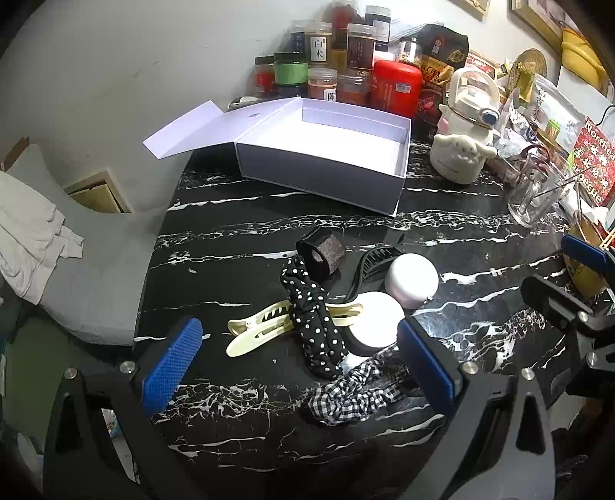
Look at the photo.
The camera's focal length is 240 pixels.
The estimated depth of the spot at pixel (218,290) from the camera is 0.22 metres.
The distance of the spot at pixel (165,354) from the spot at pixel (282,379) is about 0.13 metres.
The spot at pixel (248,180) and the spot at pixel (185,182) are 0.11 metres apart.
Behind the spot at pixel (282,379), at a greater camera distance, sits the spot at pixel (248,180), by 0.16 metres.
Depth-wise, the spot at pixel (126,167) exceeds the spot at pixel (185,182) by 0.27 metres.
